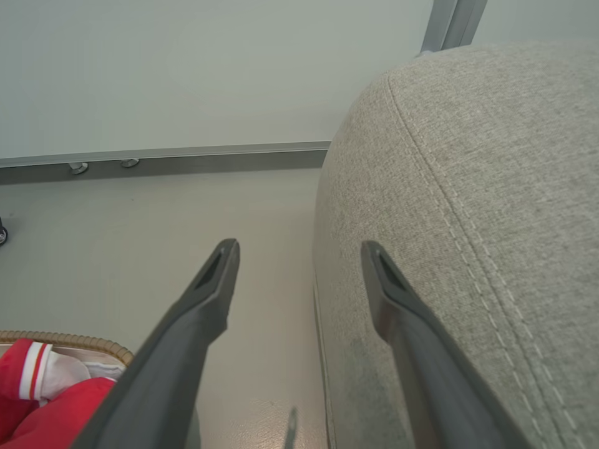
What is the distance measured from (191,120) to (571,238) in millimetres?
536

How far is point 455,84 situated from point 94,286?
1.750ft

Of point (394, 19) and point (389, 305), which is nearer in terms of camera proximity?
point (389, 305)

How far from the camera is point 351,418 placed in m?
0.17

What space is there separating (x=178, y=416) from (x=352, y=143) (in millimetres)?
199

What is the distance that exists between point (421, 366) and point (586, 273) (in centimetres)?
8.1

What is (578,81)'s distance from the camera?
16.3cm

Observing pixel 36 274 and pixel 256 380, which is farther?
pixel 36 274

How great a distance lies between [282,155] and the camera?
2.190 feet

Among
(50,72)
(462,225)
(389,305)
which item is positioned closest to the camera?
(389,305)

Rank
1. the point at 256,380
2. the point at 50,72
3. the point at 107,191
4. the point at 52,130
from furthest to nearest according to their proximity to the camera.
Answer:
the point at 107,191, the point at 52,130, the point at 50,72, the point at 256,380

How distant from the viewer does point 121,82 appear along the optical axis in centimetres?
46.1

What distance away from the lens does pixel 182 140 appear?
553 millimetres

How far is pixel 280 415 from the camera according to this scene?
363 millimetres

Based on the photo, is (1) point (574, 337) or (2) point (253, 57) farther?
(2) point (253, 57)

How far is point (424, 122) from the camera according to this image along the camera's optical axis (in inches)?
6.96

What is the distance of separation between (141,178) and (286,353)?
18.15 inches

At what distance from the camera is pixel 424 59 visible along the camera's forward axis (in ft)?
0.75

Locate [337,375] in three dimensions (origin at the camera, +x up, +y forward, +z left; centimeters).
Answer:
(-10.0, 20.4, -2.5)

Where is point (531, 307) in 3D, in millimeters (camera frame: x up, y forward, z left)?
(-28, 105, -79)

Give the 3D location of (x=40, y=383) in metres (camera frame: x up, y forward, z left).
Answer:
(-0.139, 0.250, 0.226)

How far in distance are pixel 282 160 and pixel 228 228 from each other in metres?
0.21

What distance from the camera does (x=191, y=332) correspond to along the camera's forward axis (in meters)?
0.07
